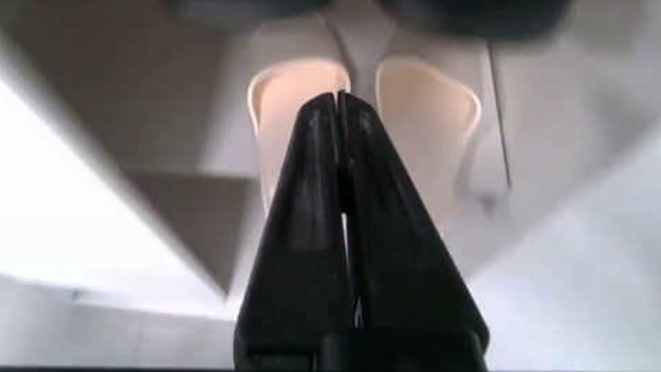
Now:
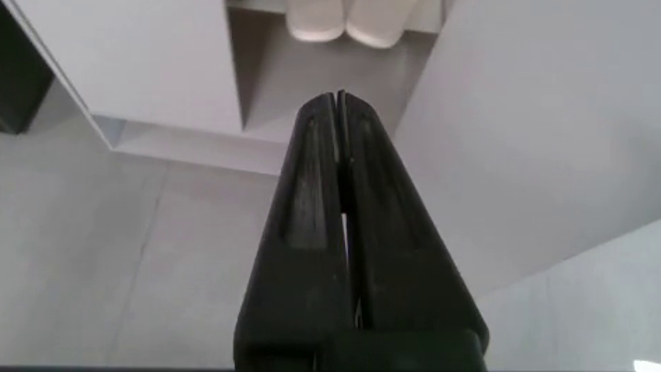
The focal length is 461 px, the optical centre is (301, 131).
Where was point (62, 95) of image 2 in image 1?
hidden
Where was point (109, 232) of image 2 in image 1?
out of view
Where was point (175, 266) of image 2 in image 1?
out of view
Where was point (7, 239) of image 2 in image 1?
out of view
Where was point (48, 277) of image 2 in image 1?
out of view
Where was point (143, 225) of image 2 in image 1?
out of view
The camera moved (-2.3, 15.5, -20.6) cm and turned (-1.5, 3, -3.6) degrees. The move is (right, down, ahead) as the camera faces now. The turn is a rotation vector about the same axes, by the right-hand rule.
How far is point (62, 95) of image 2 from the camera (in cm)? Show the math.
Match in image 1: hidden, so can't triangulate
Estimated depth ≈ 97.6 cm
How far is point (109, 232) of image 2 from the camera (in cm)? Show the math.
Match in image 1: out of view, so can't triangulate
Estimated depth ≈ 84.7 cm
